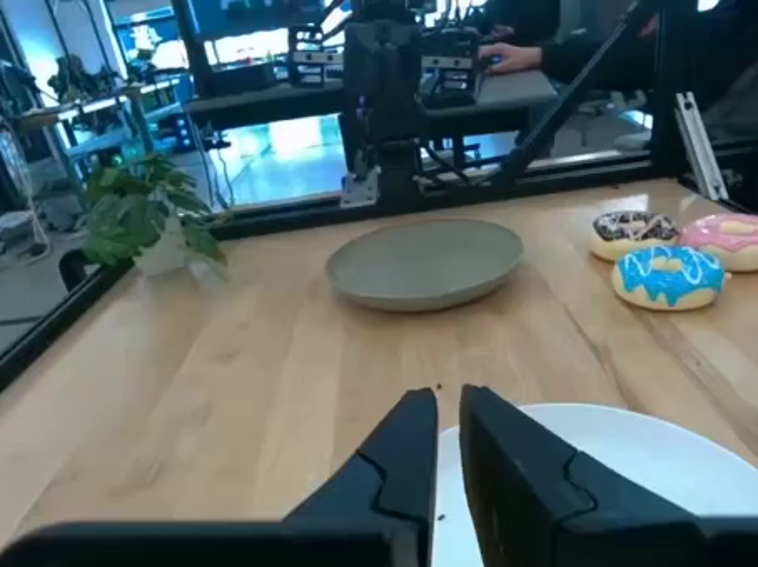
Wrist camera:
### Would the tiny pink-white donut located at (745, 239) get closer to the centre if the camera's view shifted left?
No.

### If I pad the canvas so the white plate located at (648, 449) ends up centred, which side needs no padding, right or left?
Left.

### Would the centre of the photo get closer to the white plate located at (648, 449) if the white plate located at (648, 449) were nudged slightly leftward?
Yes.

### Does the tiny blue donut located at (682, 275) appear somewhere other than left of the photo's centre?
Yes.

